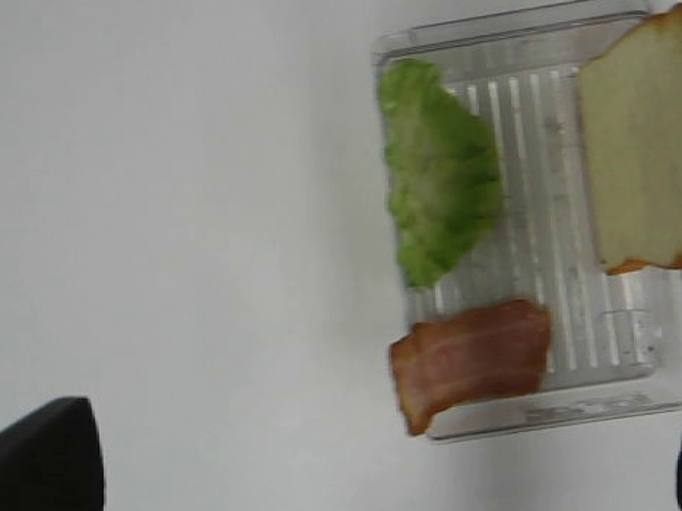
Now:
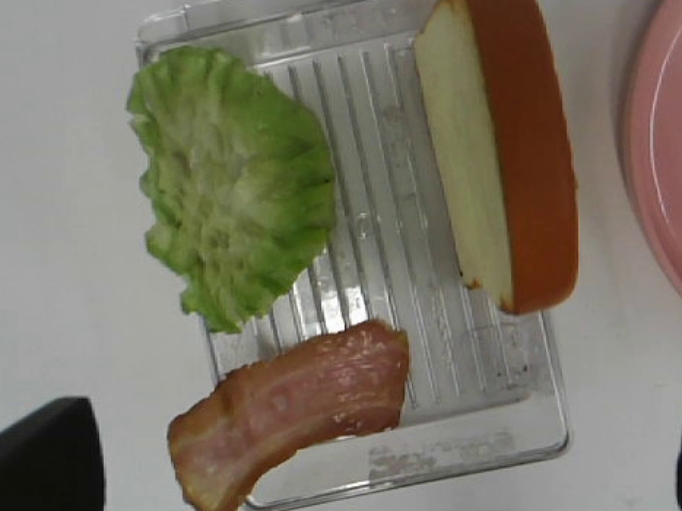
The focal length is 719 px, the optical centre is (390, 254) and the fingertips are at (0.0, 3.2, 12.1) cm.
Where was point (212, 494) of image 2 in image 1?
[415, 410]
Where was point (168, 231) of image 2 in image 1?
[399, 196]
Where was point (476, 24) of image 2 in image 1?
out of view
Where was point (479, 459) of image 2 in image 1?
[622, 409]
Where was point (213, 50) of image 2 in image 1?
[427, 64]
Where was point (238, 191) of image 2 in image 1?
[424, 182]
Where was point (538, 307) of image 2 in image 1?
out of view
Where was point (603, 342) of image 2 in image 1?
out of view
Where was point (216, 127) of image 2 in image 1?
[416, 127]
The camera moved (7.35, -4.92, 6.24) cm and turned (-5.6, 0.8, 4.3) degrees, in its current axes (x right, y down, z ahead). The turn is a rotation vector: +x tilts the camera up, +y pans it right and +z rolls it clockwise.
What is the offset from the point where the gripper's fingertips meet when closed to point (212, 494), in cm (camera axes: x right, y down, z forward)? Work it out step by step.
Match in image 1: (415, 410)
Lens distortion: small
Without the rotation = (415, 410) rotated by (5.6, -0.8, -4.3) degrees = (413, 336)
Disparity in x = 413 - 212 = 201 px
Pixels from centre = 413 - 390 = 23 px
Depth = (focal length · move right - pixels from centre · move ahead) / disparity = (719 · 7.35 - 23 · 6.24) / 201 = (5284.65 - 143.52) / 201 = 5141.13 / 201 = 25.6 cm
Right of the camera = (x - centre x) · depth / focal length = (212 - 390) · 25.6 / 719 = -6.3 cm
Down from the camera = (y - centre y) · depth / focal length = (494 - 254) · 25.6 / 719 = 8.5 cm
From the fingertips = (right, down, depth) - fingertips = (-6.3, 8.5, 25.6) - (0.0, 3.2, 12.1) = (-6.3, 5.3, 13.5) cm
Between the fingers? no
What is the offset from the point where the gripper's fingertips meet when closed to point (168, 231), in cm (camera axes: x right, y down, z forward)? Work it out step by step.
Match in image 1: (399, 196)
Lens distortion: small
Without the rotation = (399, 196) rotated by (5.6, -0.8, -4.3) degrees = (382, 124)
Disparity in x = 382 - 168 = 214 px
Pixels from centre = 382 - 390 = -8 px
Depth = (focal length · move right - pixels from centre · move ahead) / disparity = (719 · 7.35 - (-8) · 6.24) / 214 = (5284.65 - (-49.92)) / 214 = 5334.57 / 214 = 24.9 cm
Right of the camera = (x - centre x) · depth / focal length = (168 - 390) · 24.9 / 719 = -7.7 cm
Down from the camera = (y - centre y) · depth / focal length = (231 - 254) · 24.9 / 719 = -0.8 cm
From the fingertips = (right, down, depth) - fingertips = (-7.7, -0.8, 24.9) - (0.0, 3.2, 12.1) = (-7.7, -4.0, 12.8) cm
Between the fingers? no
